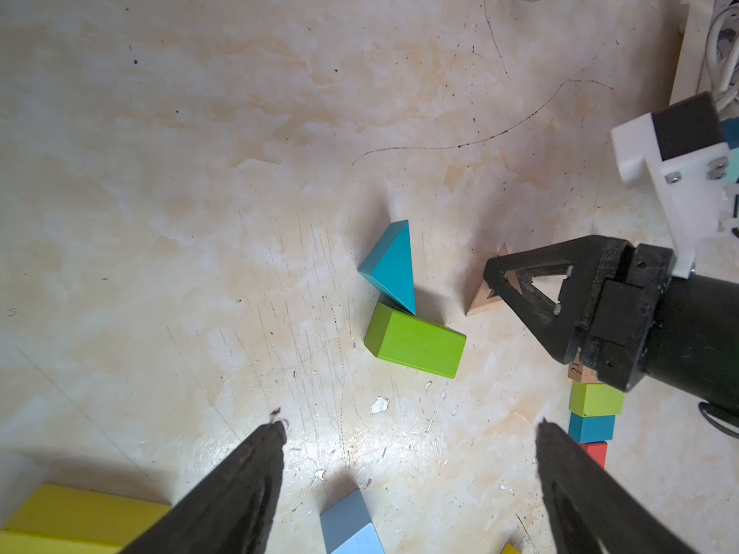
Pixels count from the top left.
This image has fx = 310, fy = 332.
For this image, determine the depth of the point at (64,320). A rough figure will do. approx. 17 centimeters
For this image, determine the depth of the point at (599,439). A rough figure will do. approx. 29 centimeters
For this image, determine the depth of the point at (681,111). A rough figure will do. approx. 15 centimeters
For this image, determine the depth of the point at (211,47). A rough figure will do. approx. 18 centimeters
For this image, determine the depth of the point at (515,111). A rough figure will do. approx. 24 centimeters
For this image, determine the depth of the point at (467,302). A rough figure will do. approx. 24 centimeters
